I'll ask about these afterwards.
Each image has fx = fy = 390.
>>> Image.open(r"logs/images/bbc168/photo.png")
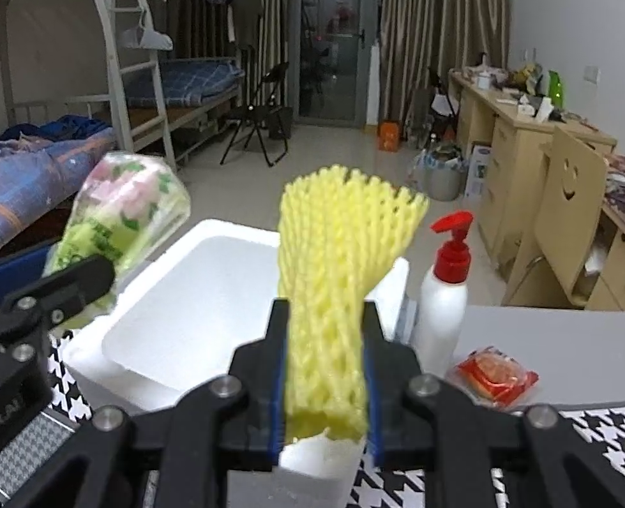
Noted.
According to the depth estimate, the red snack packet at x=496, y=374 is thirty-five centimetres from the camera.
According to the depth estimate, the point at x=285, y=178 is two hundred seventy centimetres from the camera.
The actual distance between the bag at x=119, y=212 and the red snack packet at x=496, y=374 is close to thirty-six centimetres.
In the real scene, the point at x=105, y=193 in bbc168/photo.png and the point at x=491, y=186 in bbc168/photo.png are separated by two hundred three centimetres, point to point.
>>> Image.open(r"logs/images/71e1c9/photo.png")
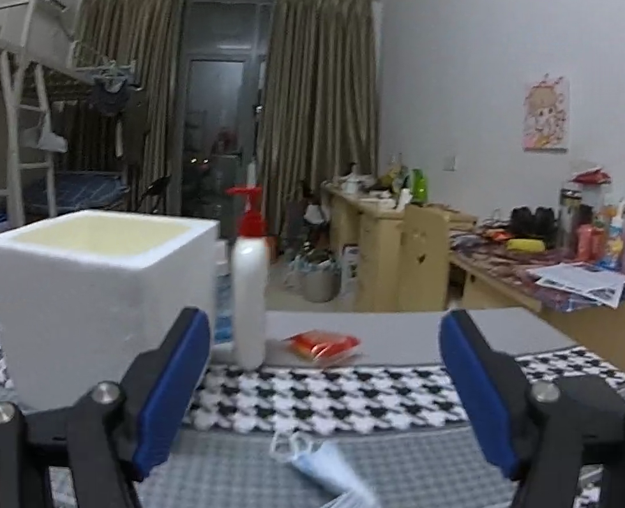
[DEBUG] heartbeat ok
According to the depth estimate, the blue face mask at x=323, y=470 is twenty-five centimetres from the camera.
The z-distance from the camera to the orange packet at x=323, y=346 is forty-five centimetres.
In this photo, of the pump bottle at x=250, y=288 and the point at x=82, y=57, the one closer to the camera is the pump bottle at x=250, y=288.
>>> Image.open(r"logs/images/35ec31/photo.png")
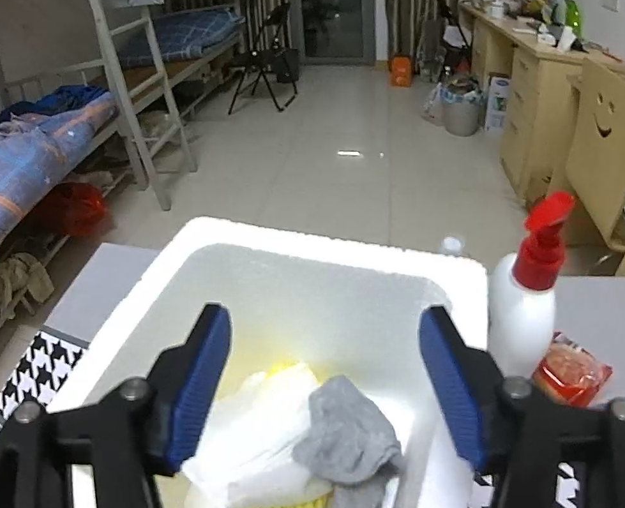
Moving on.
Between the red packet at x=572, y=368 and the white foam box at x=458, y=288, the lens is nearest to the white foam box.
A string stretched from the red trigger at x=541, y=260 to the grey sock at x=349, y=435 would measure fifteen centimetres.
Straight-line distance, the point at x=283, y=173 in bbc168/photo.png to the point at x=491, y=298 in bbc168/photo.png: one hundred sixty-nine centimetres.
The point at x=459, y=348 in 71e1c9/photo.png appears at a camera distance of ten centimetres.
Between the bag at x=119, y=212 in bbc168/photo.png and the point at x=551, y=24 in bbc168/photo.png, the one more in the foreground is the bag at x=119, y=212 in bbc168/photo.png.
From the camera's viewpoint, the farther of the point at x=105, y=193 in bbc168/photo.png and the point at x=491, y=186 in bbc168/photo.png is the point at x=491, y=186 in bbc168/photo.png.
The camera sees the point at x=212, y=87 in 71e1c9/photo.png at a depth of three hundred seventy centimetres.
